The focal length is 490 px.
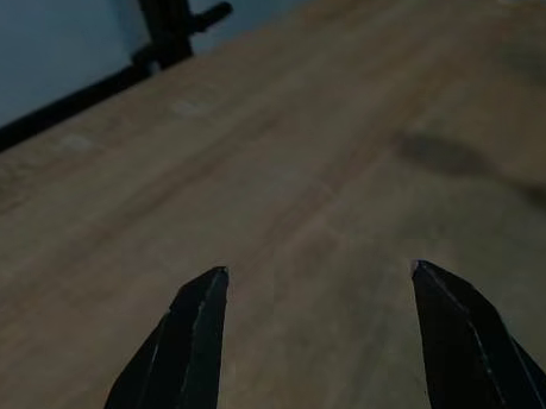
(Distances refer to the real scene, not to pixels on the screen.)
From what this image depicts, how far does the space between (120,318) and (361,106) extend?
24.6 centimetres

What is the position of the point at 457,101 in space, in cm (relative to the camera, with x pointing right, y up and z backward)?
(14.4, 8.0, -38.0)

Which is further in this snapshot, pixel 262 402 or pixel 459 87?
pixel 459 87

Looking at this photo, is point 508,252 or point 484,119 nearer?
point 508,252

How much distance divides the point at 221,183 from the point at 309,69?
178 mm

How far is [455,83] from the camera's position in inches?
15.84

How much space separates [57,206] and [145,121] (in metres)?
0.11

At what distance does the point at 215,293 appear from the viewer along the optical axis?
9.8 cm

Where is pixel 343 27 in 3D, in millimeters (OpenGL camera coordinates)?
(74, 187, -518)

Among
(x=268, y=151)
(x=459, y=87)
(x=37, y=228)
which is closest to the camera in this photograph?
(x=37, y=228)

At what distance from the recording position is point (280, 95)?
16.49 inches

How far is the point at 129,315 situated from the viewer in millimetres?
251

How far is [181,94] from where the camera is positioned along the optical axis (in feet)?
1.44

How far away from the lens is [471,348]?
0.256 feet

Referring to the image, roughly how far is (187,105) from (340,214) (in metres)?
0.20

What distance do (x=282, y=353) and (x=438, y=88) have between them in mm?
274

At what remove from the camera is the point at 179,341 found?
7.9cm

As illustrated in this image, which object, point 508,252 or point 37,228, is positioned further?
point 37,228

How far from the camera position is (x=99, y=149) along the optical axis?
383mm

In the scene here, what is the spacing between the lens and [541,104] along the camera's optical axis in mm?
364

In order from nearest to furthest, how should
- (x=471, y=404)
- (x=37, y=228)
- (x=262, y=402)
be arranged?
(x=471, y=404) < (x=262, y=402) < (x=37, y=228)

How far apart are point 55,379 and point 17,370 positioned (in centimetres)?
2.3

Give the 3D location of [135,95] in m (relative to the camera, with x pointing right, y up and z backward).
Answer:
(-0.126, 0.099, -0.446)
